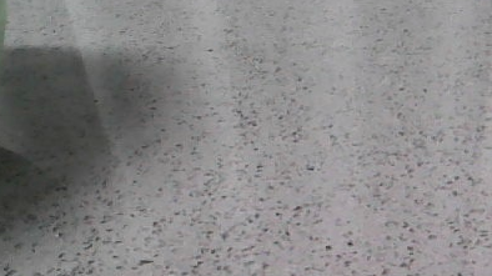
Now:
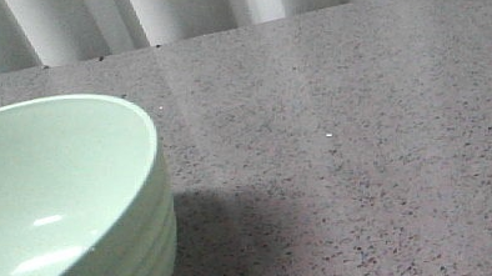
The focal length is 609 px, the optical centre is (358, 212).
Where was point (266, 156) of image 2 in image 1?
[150, 27]
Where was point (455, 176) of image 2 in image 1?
[361, 64]
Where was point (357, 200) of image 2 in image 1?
[247, 72]
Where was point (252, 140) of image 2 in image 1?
[137, 12]
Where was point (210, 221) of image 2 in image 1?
[64, 73]
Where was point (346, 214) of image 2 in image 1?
[231, 82]
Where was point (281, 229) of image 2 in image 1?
[150, 87]
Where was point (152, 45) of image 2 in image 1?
out of view
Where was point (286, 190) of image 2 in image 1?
[165, 56]
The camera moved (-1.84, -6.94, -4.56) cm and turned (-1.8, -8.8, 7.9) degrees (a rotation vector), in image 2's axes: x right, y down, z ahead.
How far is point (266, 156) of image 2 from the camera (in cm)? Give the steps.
Match in image 1: (150, 27)
Lens distortion: small
With the camera's turn undone = (150, 27) rotated by (1.8, 8.8, -7.9) degrees = (225, 37)
Shift in y = 37 - 156 = -119 px
Pixels from centre = 37 - 212 = -175 px
Depth = (focal length * move down - pixels from centre * move ahead) / shift = (609 * (-6.94) - (-175) * (-4.56)) / (-119) = (-4226.46 - 798) / (-119) = -5024.46 / (-119) = 42.2 cm
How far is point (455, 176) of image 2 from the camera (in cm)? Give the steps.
Match in image 1: (361, 64)
Lens distortion: small
With the camera's turn undone = (361, 64) rotated by (1.8, 8.8, -7.9) degrees = (433, 36)
Shift in y = 36 - 176 = -140 px
Pixels from centre = 36 - 212 = -176 px
Depth = (focal length * move down - pixels from centre * move ahead) / shift = (609 * (-6.94) - (-176) * (-4.56)) / (-140) = (-4226.46 - 802.56) / (-140) = -5029.02 / (-140) = 35.9 cm
